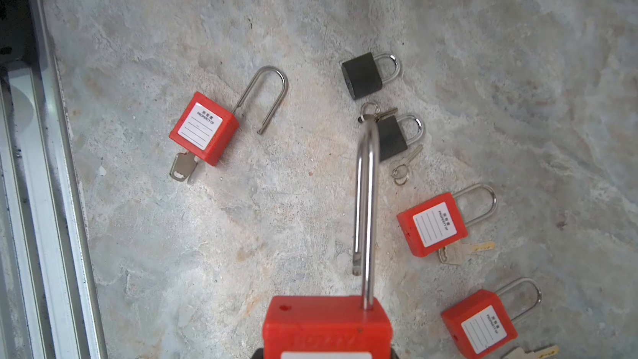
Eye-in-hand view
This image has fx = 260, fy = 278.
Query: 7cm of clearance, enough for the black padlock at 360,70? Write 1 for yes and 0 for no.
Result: 1
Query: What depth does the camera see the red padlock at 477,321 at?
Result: 21.8cm
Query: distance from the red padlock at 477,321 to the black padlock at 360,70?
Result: 22.8cm
